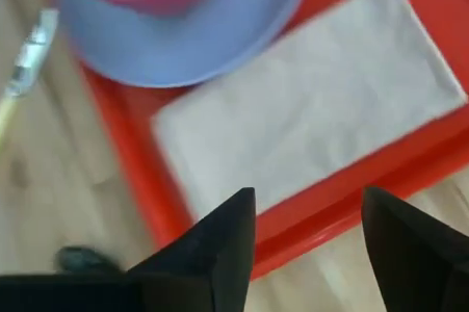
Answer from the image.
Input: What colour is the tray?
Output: The tray is red.
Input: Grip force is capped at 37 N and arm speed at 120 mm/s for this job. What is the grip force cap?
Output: 37 N
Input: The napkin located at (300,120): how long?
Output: roughly 235 millimeters
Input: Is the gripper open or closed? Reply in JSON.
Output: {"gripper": "open"}
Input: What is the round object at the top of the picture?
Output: a plate
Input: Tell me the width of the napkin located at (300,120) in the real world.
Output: roughly 117 millimeters
